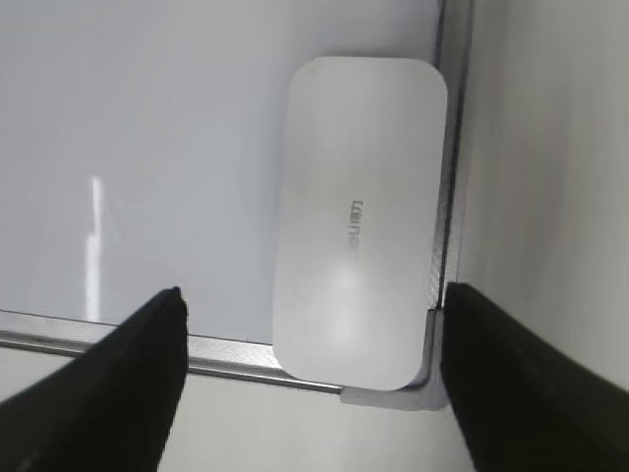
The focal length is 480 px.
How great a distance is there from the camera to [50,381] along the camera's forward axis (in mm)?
78

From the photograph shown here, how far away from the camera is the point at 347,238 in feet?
0.652

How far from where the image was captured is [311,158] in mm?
201

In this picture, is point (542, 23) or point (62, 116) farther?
point (62, 116)

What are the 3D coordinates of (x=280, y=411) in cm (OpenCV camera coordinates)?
(-1.8, 9.8, 24.6)

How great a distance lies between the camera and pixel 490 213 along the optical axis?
0.220 meters

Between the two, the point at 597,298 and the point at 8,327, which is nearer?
the point at 597,298

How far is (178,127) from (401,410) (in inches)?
6.80

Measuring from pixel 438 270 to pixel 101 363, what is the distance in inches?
6.42

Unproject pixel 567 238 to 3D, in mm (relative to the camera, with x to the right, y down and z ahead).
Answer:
(111, 9, 216)

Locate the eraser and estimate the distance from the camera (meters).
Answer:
[357, 221], 0.198 meters

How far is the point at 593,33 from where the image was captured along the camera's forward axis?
20.6 cm

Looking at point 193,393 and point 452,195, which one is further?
point 193,393

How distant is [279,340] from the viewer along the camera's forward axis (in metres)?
0.209

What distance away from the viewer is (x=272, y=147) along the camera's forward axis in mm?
226

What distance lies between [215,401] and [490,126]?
0.627ft

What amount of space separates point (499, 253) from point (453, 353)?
0.121 metres

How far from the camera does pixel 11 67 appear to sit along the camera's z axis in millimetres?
245
